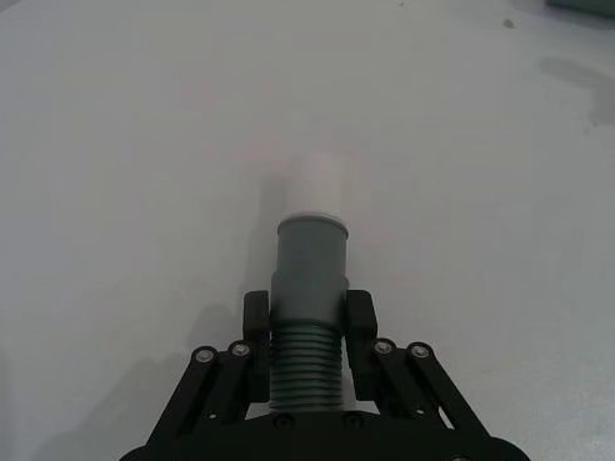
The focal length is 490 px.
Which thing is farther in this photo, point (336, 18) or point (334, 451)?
point (336, 18)

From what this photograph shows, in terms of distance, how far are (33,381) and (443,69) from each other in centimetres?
20.7

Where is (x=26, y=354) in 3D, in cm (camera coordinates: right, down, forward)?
(-8.9, 3.9, 15.0)

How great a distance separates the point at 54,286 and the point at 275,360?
78 mm

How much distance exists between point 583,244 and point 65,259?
0.195 meters

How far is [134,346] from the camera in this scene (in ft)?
0.515

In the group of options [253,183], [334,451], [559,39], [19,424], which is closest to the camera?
[334,451]

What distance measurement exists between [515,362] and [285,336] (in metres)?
0.083

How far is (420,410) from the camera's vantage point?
0.401ft

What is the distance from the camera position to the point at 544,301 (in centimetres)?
18.4

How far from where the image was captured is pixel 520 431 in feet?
0.532

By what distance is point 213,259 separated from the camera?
0.573 feet

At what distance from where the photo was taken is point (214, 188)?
0.186 meters

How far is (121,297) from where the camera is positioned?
0.163 metres

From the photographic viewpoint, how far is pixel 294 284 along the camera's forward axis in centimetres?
16.1

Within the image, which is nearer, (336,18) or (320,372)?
(320,372)

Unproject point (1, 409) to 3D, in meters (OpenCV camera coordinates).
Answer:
(-0.093, 0.054, 0.142)

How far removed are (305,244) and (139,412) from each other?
76 millimetres

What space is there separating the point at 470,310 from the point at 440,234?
0.102ft

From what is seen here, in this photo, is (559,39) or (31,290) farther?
(559,39)

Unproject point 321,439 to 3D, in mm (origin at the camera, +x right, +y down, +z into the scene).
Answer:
(3, 45, 104)

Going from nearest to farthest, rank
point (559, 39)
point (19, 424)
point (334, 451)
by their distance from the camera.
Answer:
point (334, 451)
point (19, 424)
point (559, 39)

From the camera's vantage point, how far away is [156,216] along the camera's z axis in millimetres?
177
